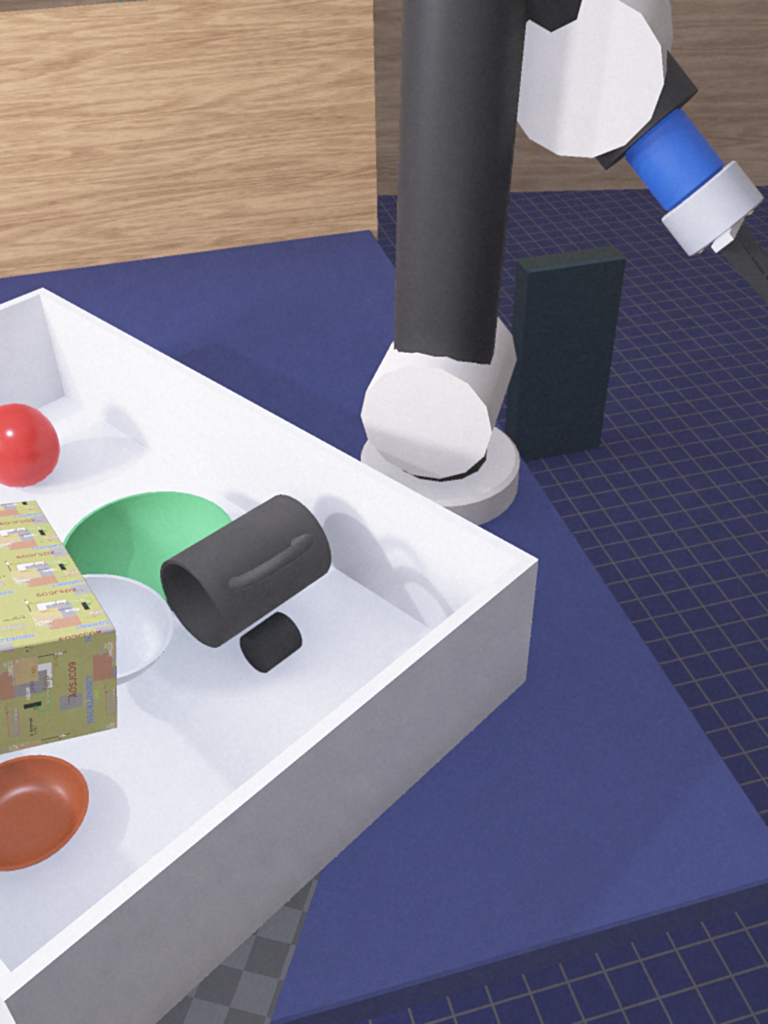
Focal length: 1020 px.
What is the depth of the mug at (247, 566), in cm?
76.7
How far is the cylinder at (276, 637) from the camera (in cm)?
76.5
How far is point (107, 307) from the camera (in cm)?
122.7
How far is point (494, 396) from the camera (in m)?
0.833
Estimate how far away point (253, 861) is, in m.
0.570
